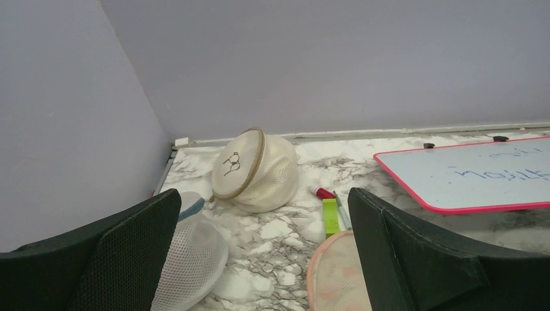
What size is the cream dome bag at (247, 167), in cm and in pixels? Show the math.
True size: about 17.9 cm
Edge pixels: (218, 156), (296, 187)
Size in pixels = sqrt((296 - 218)^2 + (187 - 156)^2) = 84 px
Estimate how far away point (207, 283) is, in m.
0.411
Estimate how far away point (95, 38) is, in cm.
51.1
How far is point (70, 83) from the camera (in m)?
0.449
